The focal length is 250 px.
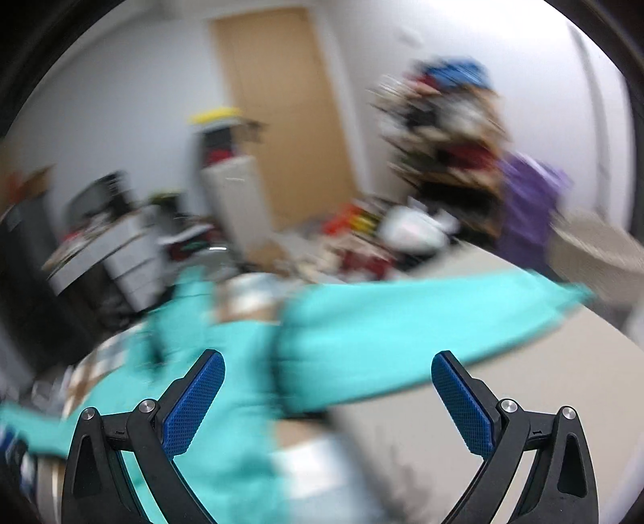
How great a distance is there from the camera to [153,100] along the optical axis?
110.1 centimetres

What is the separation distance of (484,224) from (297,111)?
5.216 feet

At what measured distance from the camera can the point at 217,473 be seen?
20.1 centimetres

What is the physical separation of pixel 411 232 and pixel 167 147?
171.3 centimetres

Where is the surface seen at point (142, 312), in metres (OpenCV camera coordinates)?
(-1.297, 0.242, 1.372)

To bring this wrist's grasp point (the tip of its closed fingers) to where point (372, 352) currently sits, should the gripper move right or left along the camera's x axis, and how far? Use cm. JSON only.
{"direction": "right", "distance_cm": 4.7}

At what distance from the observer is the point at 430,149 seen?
101.2cm

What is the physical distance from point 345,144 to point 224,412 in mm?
2146

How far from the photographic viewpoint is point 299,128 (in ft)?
5.618

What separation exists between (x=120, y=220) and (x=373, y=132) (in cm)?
186.0

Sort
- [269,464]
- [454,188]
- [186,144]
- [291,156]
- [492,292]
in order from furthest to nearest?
[291,156] > [186,144] > [454,188] > [492,292] > [269,464]

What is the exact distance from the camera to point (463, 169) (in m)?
0.910

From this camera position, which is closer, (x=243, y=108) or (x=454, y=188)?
(x=454, y=188)

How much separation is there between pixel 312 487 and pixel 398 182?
1.827m

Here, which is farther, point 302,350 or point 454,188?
point 454,188

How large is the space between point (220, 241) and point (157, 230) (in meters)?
0.609

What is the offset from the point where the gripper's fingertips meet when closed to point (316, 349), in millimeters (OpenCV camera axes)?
(-13, 42, 137)

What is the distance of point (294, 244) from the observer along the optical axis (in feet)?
5.624

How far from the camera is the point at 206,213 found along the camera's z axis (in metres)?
1.670

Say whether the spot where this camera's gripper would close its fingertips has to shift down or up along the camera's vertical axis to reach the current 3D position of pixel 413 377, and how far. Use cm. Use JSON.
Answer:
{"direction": "down", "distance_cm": 6.3}

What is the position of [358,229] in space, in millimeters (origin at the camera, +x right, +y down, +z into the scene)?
(199, -308, 1589)

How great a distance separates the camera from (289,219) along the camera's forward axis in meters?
2.005

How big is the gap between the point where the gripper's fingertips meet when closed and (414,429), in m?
0.138

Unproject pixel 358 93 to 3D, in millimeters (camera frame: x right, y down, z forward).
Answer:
(232, -1413, 1523)

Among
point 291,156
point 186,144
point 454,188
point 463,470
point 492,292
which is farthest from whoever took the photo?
point 291,156

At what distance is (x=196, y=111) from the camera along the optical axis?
4.282 ft

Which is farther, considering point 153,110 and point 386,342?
point 153,110
